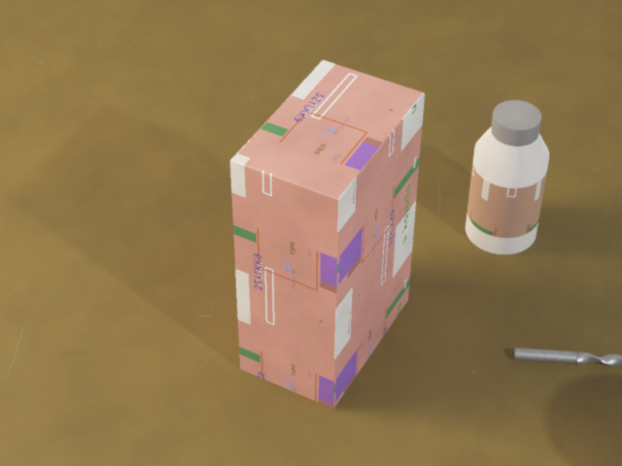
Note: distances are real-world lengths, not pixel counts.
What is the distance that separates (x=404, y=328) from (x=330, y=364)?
88 mm

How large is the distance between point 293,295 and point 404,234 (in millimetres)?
93

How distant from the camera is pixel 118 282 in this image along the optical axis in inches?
33.30

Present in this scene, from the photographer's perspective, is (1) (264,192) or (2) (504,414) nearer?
(1) (264,192)

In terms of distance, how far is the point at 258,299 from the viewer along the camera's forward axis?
0.741 metres

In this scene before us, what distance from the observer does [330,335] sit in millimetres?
729

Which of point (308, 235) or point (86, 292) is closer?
point (308, 235)

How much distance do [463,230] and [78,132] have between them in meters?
0.291

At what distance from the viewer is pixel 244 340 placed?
0.772 metres

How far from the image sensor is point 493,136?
0.823 m

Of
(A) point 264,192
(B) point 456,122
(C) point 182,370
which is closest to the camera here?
(A) point 264,192

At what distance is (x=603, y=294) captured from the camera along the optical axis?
0.841m

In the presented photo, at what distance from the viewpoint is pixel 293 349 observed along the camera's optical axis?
754 mm

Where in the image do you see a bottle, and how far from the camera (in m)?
[507,181], 0.823 m

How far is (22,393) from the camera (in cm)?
77.9

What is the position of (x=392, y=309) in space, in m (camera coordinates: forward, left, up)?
(0.809, -0.050, -0.047)

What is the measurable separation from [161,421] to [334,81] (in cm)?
22.1

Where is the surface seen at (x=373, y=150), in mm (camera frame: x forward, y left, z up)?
(685, -33, 43)
